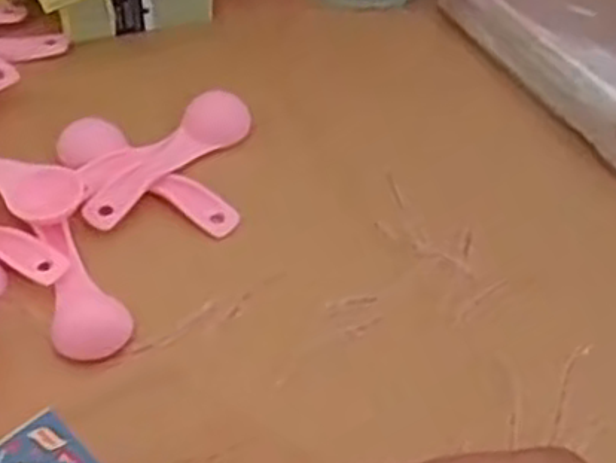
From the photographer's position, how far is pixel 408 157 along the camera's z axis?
533 millimetres

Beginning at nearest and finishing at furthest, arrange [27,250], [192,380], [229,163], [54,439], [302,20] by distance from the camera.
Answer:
1. [54,439]
2. [192,380]
3. [27,250]
4. [229,163]
5. [302,20]

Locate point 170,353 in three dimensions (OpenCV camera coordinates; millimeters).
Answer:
(-62, 55, 435)

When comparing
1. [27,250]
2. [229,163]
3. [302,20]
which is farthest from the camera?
[302,20]

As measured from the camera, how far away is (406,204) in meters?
0.50

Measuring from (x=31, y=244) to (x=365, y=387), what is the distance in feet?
0.58

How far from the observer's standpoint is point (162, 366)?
0.43 m

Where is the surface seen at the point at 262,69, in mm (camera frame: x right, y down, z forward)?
(-27, -98, 579)

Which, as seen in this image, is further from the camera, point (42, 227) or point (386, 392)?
point (42, 227)

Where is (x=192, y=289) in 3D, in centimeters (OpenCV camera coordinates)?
(-5.6, 2.8, 46.6)

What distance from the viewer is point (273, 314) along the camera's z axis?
0.45 m

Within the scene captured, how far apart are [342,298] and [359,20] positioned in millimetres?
228

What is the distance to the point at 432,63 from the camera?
0.59 m

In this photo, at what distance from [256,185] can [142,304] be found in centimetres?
9.3

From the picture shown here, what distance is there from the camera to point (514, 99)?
0.56 metres

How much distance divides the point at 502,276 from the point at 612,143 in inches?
4.17

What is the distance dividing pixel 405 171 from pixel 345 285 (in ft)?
0.29

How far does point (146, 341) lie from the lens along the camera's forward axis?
44.3cm

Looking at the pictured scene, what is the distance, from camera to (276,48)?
59.2 cm

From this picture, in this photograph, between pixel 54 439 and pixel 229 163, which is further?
pixel 229 163

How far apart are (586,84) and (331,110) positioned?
0.474 ft

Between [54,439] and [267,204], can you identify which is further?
[267,204]

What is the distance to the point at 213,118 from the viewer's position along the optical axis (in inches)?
20.75
